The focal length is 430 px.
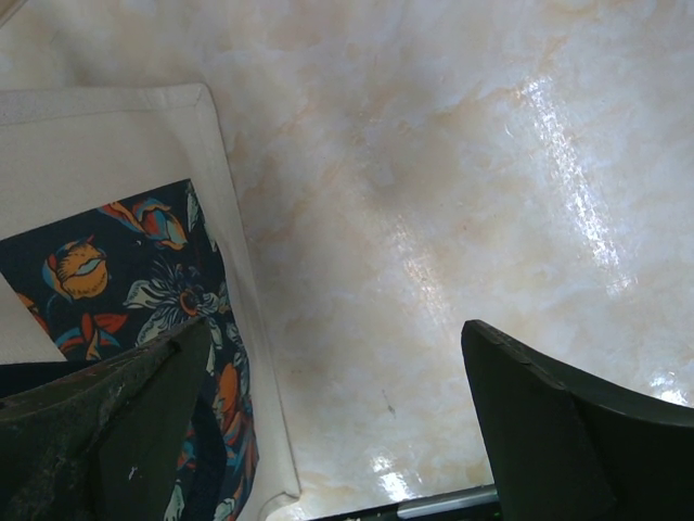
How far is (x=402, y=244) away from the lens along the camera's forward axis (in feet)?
0.91

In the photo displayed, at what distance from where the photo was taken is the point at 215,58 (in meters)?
0.27

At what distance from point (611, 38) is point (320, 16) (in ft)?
0.51

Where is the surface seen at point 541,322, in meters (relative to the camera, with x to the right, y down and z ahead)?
(0.124, 0.037, 0.270)

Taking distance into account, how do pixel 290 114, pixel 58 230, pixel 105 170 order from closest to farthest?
pixel 58 230 → pixel 105 170 → pixel 290 114

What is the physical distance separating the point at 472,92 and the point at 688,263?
0.15 m

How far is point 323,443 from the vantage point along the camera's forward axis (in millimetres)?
350

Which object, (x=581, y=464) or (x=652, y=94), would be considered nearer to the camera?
(x=581, y=464)

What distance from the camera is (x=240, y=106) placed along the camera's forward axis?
0.27 m

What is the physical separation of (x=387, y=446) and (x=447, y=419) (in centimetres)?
5.6

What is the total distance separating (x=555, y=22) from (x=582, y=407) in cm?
21.4

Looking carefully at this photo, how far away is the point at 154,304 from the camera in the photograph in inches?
8.30

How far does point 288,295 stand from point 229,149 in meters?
0.11

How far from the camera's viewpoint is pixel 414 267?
0.916 feet

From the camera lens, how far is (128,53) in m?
0.28

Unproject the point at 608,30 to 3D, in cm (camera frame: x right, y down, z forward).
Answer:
(13.1, -11.7, 21.1)

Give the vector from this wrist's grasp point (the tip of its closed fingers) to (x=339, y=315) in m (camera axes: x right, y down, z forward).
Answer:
(-0.001, 0.016, 0.156)

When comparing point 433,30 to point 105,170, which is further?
point 433,30

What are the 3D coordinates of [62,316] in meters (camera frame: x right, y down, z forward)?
(-0.112, 0.020, 0.165)

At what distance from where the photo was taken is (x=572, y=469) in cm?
8.0

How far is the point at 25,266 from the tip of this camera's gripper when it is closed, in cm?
12.0

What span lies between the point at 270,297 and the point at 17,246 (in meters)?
0.17

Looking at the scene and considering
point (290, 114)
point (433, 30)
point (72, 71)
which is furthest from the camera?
point (72, 71)

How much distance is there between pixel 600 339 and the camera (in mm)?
264

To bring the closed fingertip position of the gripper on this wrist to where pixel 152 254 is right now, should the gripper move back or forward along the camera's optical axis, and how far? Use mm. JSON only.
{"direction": "forward", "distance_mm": 69}

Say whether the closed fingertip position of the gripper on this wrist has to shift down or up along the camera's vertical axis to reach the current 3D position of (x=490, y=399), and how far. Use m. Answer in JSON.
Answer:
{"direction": "down", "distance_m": 0.019}

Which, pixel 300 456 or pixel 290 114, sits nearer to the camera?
pixel 290 114
